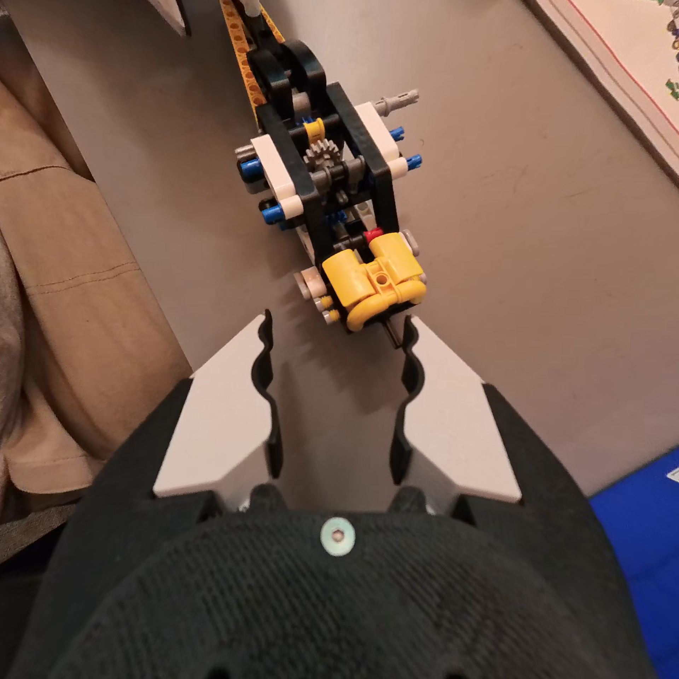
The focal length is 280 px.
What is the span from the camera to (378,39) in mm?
172

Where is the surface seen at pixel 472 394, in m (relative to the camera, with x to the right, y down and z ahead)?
(0.040, 0.016, 0.085)

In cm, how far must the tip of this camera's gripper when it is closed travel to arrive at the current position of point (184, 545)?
11.8

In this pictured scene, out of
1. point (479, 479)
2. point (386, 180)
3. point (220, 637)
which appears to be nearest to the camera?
point (220, 637)

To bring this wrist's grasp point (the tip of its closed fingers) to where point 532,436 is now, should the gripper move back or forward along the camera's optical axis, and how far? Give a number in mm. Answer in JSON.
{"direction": "back", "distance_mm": 80}

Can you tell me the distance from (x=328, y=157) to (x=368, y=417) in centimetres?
14.4

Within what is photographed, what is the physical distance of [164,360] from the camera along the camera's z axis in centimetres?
23.9

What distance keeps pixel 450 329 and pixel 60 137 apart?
33.9 cm

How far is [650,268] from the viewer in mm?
169

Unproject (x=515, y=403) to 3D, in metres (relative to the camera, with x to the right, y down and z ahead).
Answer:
(0.109, 0.040, 0.177)

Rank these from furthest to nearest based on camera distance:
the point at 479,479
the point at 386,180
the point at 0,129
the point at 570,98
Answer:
the point at 0,129 > the point at 570,98 > the point at 386,180 > the point at 479,479

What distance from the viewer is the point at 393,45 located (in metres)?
0.172

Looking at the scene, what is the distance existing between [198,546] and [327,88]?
166 mm

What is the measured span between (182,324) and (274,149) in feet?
0.402

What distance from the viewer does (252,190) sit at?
0.429 feet

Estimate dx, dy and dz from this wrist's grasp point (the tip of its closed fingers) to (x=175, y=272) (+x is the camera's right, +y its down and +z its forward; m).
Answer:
(-0.106, -0.029, 0.032)

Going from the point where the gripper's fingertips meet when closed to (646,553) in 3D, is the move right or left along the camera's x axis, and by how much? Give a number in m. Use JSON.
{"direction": "right", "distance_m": 0.141}

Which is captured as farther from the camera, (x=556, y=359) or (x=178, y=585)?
(x=556, y=359)

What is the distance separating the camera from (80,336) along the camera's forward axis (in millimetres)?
219

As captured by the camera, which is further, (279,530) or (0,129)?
(0,129)

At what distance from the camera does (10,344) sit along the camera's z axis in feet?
0.611

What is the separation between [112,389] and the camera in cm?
23.1

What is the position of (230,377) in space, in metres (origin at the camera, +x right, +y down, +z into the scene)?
(-0.035, 0.012, 0.091)

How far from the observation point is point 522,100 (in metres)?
0.169

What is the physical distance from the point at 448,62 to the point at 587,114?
0.286ft

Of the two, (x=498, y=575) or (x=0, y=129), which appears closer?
(x=498, y=575)

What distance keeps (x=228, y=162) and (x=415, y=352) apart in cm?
17.0
